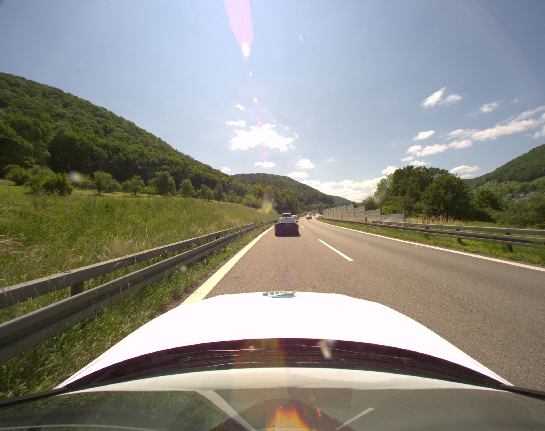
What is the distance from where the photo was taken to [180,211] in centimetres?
1635

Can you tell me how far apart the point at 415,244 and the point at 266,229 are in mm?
15196

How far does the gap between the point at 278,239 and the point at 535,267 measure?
404 inches

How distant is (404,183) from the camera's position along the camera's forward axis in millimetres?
60326

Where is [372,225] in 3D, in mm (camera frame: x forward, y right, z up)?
(17829, 8393, -929)

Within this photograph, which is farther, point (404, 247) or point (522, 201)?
point (522, 201)

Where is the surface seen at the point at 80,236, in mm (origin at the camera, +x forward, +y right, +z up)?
(7367, -7068, -782)

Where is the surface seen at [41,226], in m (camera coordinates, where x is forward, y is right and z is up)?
(6.75, -7.77, -0.41)

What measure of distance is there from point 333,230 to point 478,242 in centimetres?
1103

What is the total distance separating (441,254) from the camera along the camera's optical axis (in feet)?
24.6

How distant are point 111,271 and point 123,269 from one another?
0.29 meters

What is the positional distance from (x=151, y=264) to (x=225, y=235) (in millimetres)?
4898

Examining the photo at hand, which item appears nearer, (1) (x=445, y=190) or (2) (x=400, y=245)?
(2) (x=400, y=245)

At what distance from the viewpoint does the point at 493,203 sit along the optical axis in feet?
167

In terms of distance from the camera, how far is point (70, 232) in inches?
285

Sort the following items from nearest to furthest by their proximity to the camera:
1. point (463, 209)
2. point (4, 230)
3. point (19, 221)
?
point (4, 230), point (19, 221), point (463, 209)

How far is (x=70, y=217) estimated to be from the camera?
8.03 metres

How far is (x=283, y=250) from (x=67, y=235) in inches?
307

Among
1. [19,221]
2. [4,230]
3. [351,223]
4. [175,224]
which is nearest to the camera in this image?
[4,230]

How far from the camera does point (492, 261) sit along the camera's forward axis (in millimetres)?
6334

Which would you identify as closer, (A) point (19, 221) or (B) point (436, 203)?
(A) point (19, 221)

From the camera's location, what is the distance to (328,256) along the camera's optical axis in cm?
739

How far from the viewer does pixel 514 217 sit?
31059 mm
